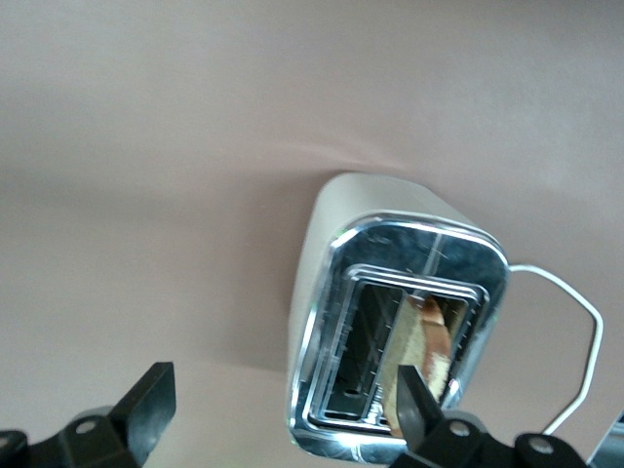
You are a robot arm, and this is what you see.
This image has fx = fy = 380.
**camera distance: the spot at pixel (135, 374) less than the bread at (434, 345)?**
No

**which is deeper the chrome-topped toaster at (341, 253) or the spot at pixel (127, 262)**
The spot at pixel (127, 262)

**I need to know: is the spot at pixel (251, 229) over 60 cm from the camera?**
No

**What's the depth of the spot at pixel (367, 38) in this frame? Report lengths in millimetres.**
About 392 mm

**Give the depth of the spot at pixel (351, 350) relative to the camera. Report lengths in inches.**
About 13.1 in

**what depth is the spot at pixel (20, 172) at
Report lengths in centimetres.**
About 42.4 cm

